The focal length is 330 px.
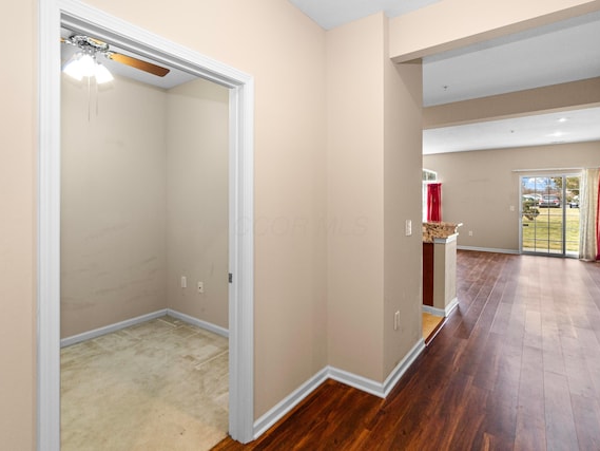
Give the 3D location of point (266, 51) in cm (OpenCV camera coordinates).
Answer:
(-20, -104, 196)

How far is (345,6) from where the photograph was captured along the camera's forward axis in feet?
7.05

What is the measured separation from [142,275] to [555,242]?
30.7 feet

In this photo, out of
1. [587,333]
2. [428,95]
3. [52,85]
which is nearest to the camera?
[52,85]

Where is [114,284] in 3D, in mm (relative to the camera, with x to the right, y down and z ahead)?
(-1912, 608, 3380)

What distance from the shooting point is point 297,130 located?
2217 millimetres

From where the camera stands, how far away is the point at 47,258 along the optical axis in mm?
1113

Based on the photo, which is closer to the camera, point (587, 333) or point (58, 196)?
point (58, 196)

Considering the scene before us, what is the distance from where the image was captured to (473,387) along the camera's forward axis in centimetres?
242

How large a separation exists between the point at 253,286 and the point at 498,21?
210 centimetres

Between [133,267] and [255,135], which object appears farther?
[133,267]

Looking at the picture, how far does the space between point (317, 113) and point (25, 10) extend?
1686 mm

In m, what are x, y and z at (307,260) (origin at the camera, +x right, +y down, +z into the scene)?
(0.05, 0.25, 2.34)

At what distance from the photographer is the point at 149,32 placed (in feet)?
4.52

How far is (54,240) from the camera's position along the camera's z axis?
1.13 metres

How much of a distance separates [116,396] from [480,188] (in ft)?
30.6

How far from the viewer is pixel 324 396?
2310 mm

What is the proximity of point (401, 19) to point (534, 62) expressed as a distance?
73.6 inches

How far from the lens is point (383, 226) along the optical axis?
226 cm

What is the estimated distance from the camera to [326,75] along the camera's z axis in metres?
2.46

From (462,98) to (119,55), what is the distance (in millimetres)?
4045

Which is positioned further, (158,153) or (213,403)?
(158,153)

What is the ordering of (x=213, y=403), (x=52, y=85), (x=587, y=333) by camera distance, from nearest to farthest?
1. (x=52, y=85)
2. (x=213, y=403)
3. (x=587, y=333)
